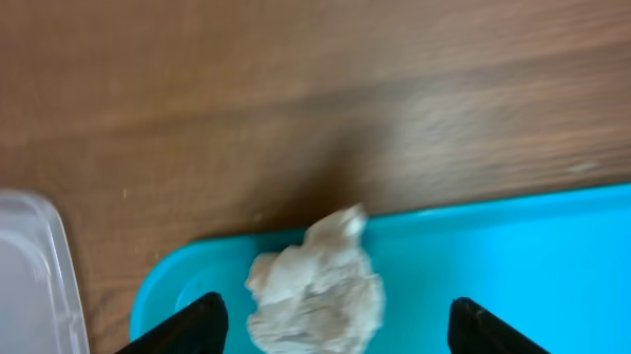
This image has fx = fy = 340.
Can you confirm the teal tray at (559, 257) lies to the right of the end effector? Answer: Yep
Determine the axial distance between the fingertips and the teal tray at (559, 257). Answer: About 6.2 cm along the axis.
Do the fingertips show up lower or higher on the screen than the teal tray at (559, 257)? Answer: The fingertips are lower in the 2D image.
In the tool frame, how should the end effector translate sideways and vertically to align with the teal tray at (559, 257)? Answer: Shift 10.7 cm right and 2.9 cm down.
